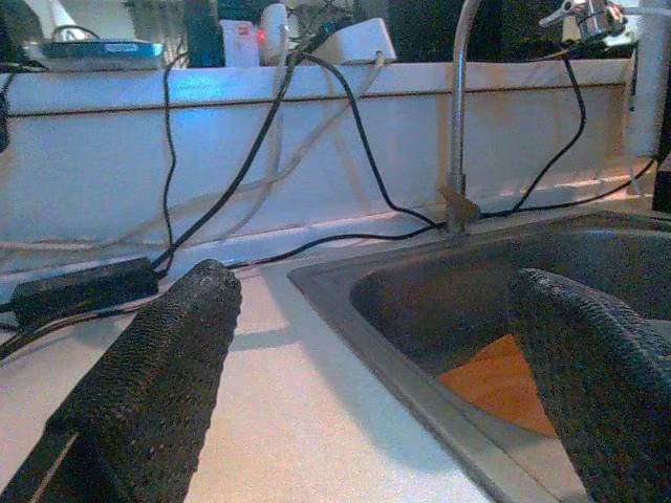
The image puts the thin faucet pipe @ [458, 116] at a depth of 572 mm.
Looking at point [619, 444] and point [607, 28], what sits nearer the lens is point [619, 444].
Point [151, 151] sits 481 mm from the camera.
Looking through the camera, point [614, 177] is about 794 mm away.
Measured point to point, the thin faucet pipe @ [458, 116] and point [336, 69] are 180 mm apart.
